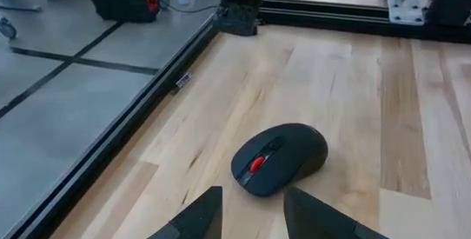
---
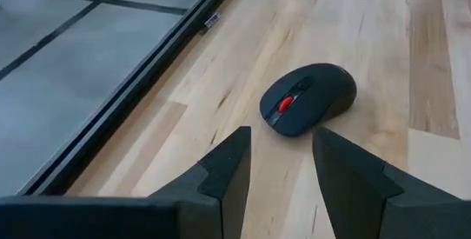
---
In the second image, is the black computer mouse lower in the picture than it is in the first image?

no

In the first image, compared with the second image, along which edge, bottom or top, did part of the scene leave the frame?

bottom

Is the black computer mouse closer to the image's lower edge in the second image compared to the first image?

no

